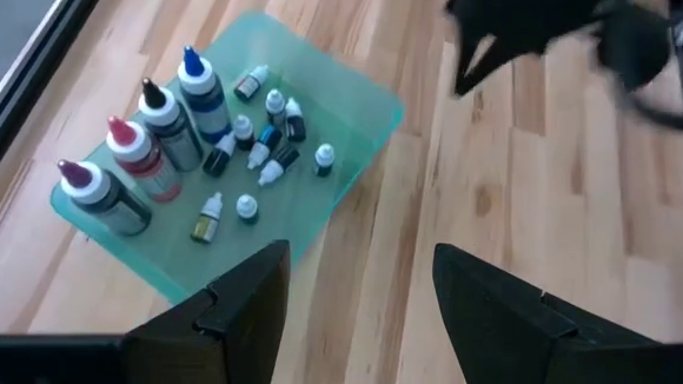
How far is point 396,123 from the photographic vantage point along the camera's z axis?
0.369 metres

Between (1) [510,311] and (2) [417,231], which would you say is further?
(2) [417,231]

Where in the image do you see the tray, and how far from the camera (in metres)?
[360,104], 0.397 metres

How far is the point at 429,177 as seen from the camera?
40.7 cm

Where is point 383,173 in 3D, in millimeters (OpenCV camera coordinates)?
(44, -19, 402)

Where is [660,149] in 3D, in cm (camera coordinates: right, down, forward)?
(38.1, -5.1, 45.9)

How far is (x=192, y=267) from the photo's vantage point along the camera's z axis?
0.342m

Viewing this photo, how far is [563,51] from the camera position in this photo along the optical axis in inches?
19.72

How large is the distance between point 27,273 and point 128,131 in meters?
0.173

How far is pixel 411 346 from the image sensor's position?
340 millimetres

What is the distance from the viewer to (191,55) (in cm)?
29.4

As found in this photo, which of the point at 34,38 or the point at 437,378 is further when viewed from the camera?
the point at 34,38

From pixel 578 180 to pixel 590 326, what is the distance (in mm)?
430

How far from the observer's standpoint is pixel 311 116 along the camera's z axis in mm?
418

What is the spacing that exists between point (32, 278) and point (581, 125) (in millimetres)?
592

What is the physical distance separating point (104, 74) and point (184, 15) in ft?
0.379

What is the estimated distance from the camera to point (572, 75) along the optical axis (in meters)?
0.487

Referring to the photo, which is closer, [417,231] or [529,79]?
[417,231]
